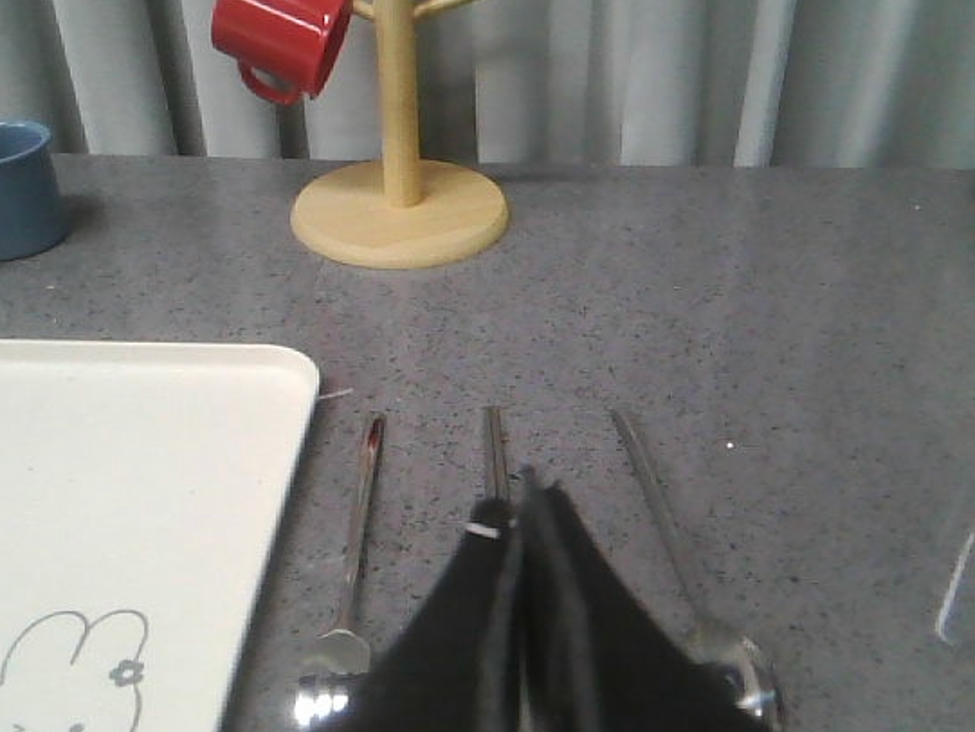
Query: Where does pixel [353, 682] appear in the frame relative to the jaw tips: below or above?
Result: below
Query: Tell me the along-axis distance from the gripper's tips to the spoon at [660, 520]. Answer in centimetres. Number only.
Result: 23.2
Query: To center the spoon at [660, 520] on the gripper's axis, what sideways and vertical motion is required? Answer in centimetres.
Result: right 6.0; down 14.5
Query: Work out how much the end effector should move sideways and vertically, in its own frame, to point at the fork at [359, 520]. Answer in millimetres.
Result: left 69; down 143
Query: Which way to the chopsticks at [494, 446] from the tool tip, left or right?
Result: left
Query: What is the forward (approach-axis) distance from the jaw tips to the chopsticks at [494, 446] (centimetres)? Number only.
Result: 27.7
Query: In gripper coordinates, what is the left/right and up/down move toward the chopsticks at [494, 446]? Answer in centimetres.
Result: left 1.2; down 13.4
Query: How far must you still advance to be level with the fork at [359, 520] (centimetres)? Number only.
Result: 22.9
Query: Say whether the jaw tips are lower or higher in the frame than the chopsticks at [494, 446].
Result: lower
